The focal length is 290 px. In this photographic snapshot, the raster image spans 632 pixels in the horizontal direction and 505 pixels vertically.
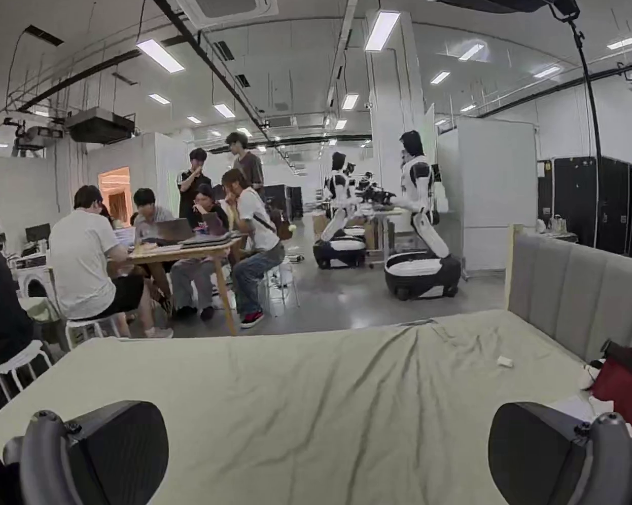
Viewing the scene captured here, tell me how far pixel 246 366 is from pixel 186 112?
8.206 m

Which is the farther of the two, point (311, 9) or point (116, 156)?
point (116, 156)

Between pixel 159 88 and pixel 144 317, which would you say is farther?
pixel 159 88

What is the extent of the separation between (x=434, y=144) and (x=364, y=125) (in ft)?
16.447

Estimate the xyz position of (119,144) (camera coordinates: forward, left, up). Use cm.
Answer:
(599.2, 504.9, 279.7)

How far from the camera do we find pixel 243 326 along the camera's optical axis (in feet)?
7.299

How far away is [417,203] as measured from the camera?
7.677ft

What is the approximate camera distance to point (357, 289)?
304.3 cm

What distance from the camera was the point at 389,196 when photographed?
2332mm

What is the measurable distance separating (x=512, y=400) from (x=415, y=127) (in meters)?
5.884

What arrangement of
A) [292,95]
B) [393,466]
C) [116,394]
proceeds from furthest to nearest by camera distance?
[292,95] > [116,394] > [393,466]

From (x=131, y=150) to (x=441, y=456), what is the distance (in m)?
7.997

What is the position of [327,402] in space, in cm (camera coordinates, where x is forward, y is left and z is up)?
(69.5, -2.8, -39.6)

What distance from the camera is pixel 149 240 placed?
209.8 centimetres

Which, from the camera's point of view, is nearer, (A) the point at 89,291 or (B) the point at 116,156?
(A) the point at 89,291

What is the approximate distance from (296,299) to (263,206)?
3.513ft

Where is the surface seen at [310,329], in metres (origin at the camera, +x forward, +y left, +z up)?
(2.203, 0.044, -0.602)

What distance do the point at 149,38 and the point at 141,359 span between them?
4064mm

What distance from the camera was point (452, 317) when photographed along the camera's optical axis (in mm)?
1097

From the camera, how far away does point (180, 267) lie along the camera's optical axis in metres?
2.477

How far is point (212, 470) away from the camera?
47.5cm

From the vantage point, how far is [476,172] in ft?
8.928

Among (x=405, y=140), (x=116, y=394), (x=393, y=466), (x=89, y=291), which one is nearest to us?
(x=393, y=466)
